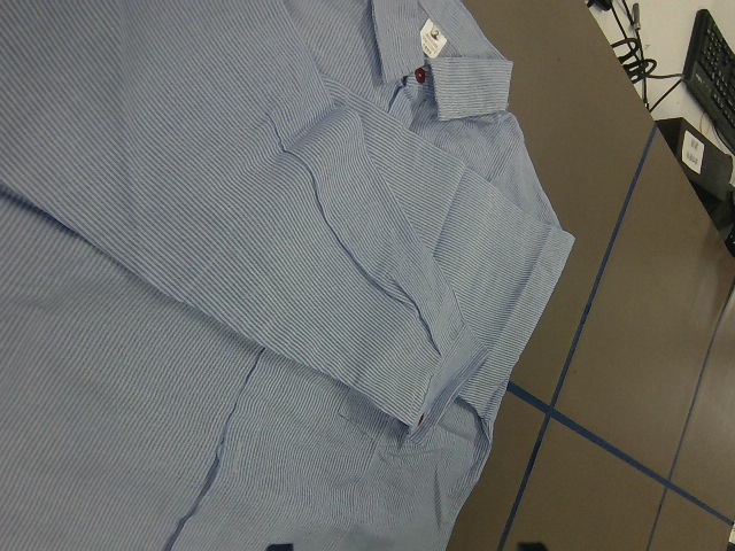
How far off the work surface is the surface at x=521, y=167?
0.0 cm

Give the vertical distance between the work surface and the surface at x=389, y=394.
2.5 cm

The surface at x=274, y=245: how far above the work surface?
1.6 cm

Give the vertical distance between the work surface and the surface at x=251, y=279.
1.5 cm

